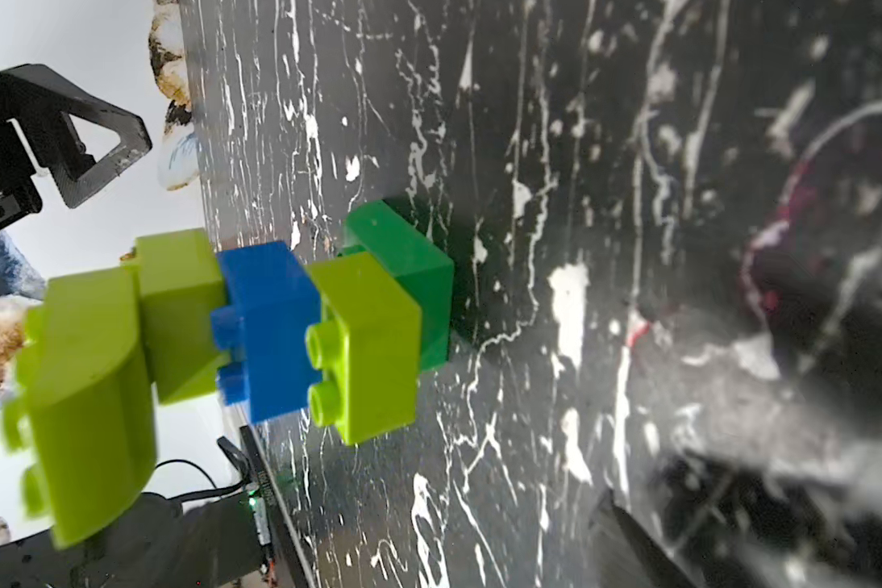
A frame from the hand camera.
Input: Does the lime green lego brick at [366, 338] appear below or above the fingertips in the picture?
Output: above
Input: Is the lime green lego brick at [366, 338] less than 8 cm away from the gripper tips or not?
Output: yes
